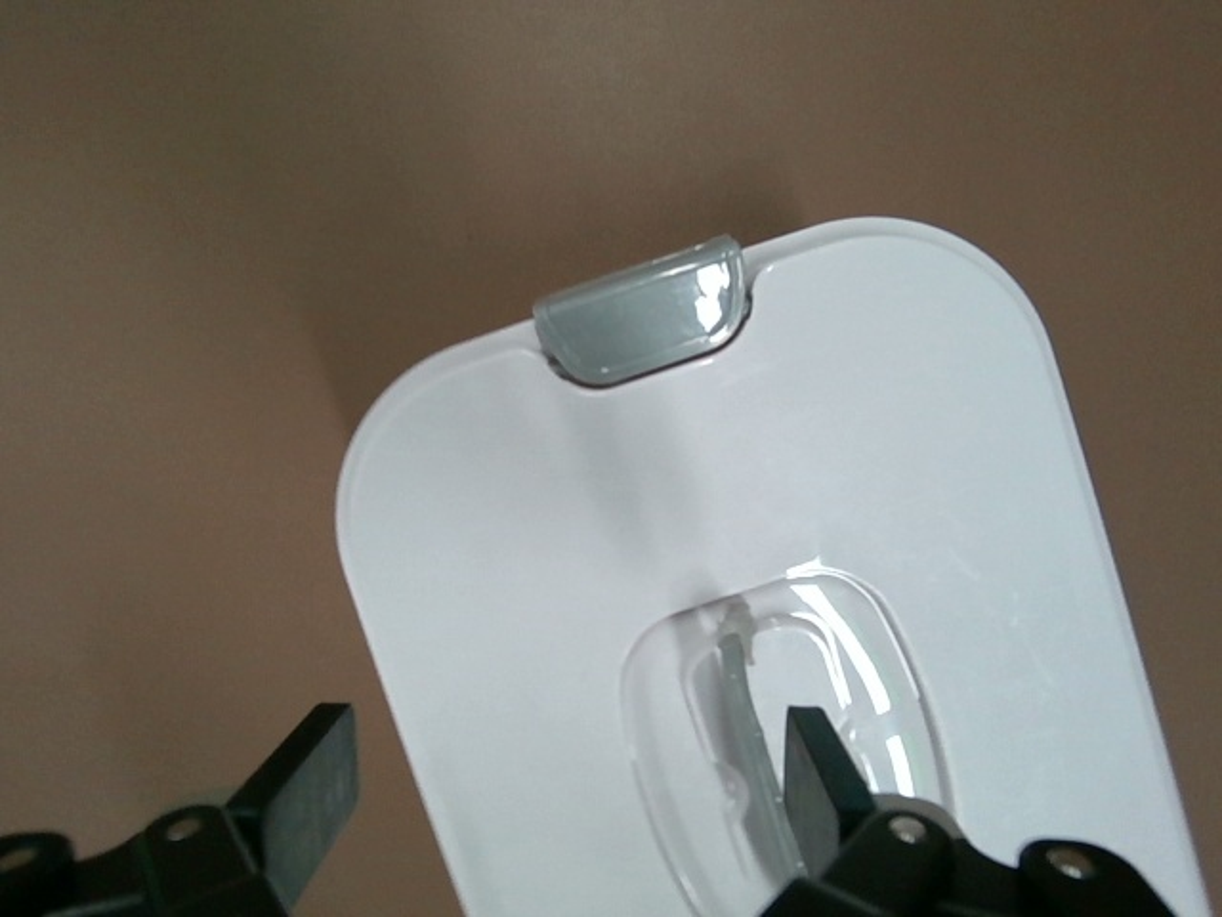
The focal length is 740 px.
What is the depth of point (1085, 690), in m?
0.23
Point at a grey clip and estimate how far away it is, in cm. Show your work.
Location: (652, 316)
Edges: (547, 351), (743, 285)
Size in the image = sqrt((743 - 547)^2 + (351 - 285)^2) = 207 px
Physical size: about 6.2 cm
Depth = focal length * physical size / size in the image = 740 * 6.2 / 207 = 22.2 cm
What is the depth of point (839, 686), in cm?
23.9
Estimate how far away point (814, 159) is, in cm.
37.0
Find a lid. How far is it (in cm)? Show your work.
Location: (833, 511)
Edges: (403, 738), (1102, 537)
Size in the image = sqrt((1102 - 403)^2 + (738 - 537)^2) = 727 px
Physical size: about 23.3 cm
Depth = focal length * physical size / size in the image = 740 * 23.3 / 727 = 23.7 cm
